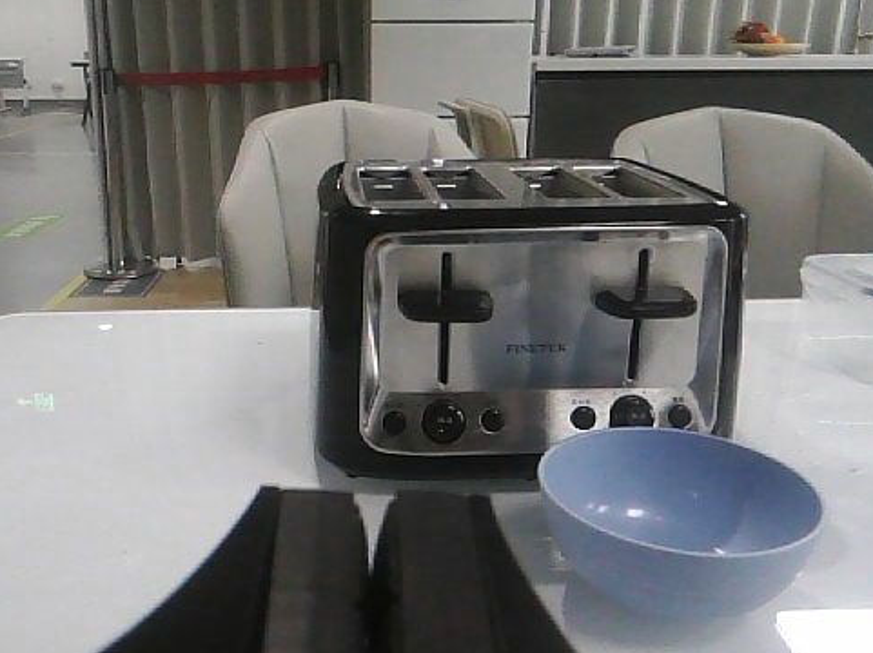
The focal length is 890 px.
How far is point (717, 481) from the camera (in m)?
0.49
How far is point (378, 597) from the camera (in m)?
0.10
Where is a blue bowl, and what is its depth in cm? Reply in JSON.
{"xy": [677, 525], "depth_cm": 49.3}
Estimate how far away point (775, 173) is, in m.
1.41
